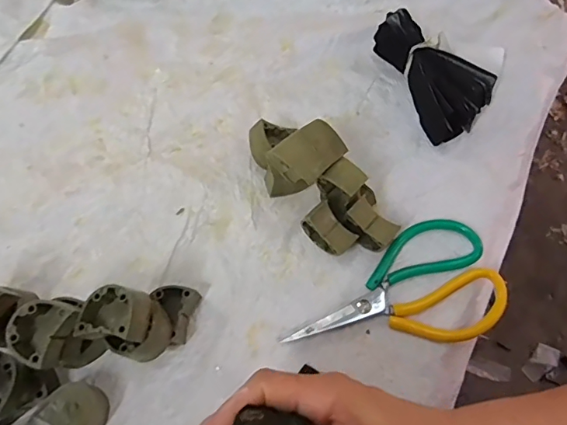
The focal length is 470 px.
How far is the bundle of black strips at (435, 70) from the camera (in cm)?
50.9
